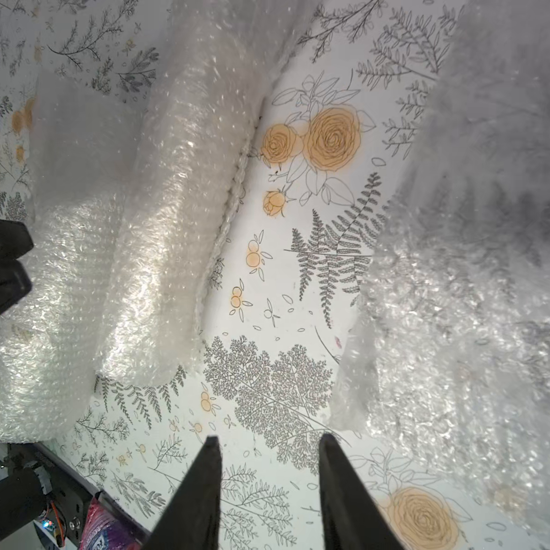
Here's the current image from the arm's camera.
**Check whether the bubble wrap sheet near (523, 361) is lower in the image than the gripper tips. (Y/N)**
N.

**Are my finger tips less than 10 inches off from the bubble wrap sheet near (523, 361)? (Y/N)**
Y.

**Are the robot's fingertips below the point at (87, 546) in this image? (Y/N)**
N.

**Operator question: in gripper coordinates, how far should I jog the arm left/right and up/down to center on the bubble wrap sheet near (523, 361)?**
Right: 5.4 inches, down: 0.9 inches.

